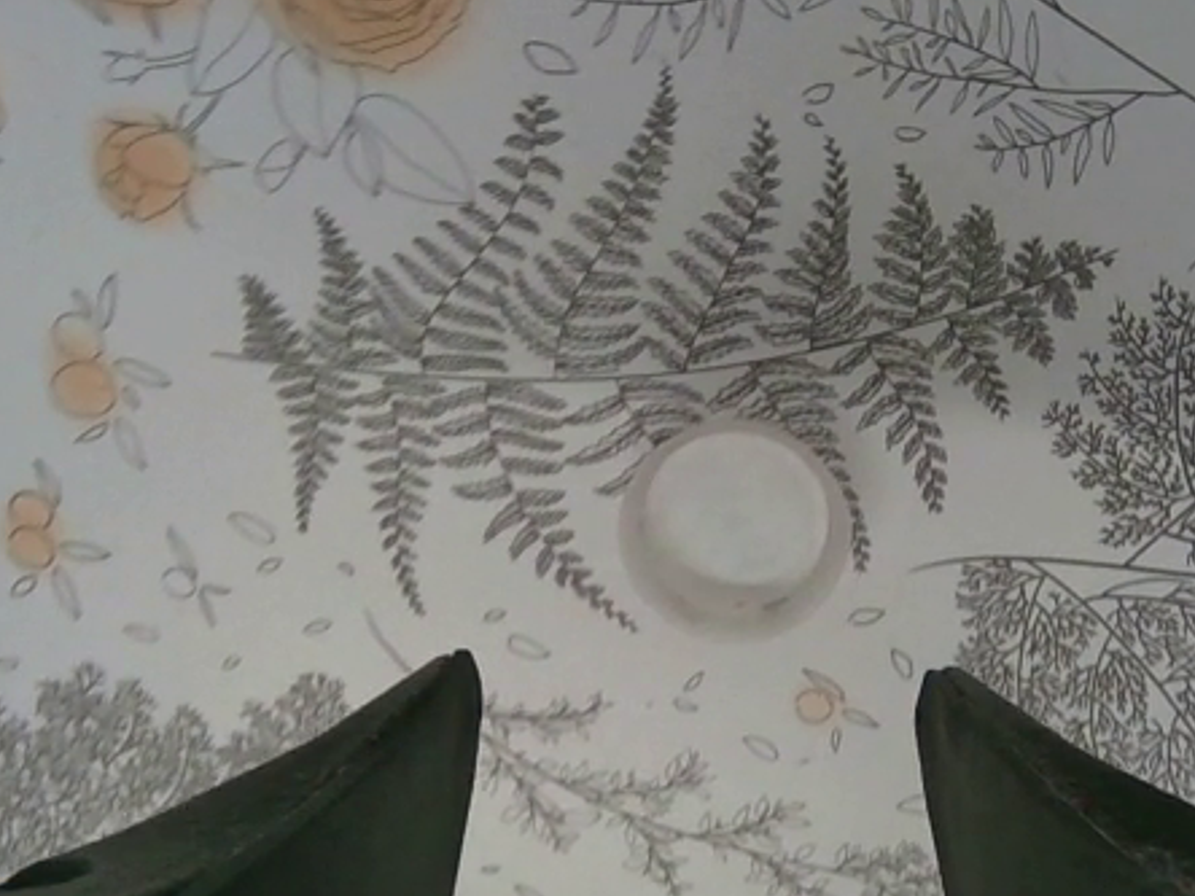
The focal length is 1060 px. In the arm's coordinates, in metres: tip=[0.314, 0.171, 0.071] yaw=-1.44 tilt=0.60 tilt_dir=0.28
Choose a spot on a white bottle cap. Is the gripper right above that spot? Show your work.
White bottle cap: pixel (733, 526)
Going straight down, the gripper lands at: (733, 567)
Error right in the image: about 0.000 m
Error up in the image: about 0.008 m
Image right, in the arm's axes = (cos(yaw), sin(yaw)) = (cos(-1.44), sin(-1.44)) = (0.130, -0.991)
Image up, in the arm's axes = (-sin(yaw), cos(yaw)) = (0.991, 0.130)
Move = error right * image right + error up * image up = 0.000 * (0.130, -0.991) + 0.008 * (0.991, 0.130) = (0.008, 0.001) m
Target = tip + move = (0.314, 0.171) + (0.008, 0.001) = (0.322, 0.172) m
Distance to move = sqrt(0.008^2 + 0.001^2) = 0.008 m
Lined up (within 0.02 m)? 0.008 < 0.02, so yes
